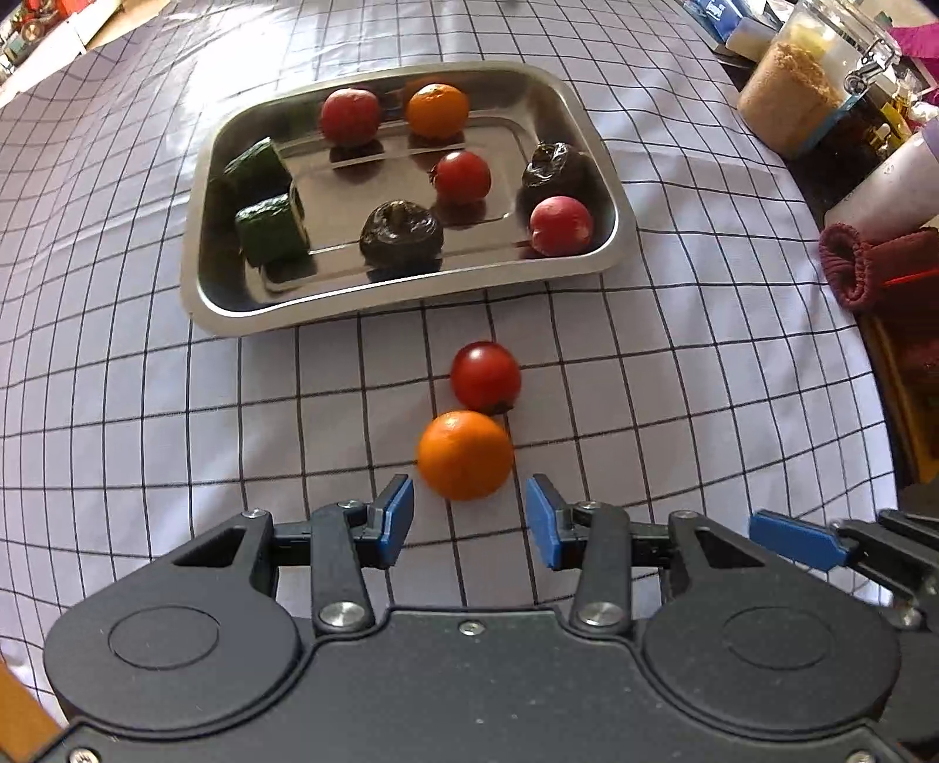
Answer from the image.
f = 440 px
Q: If a vertical crop line were drawn between the dark grid and the red tomato at (484, 372), which side, right or left, should you keep to retain the dark grid? Return JSON.
A: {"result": "right"}
Q: To pass between the dark grid and the orange at (464, 451) without going around either, which side of the orange at (464, 451) should the fingers skim past, right or left? Return JSON.
A: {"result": "right"}
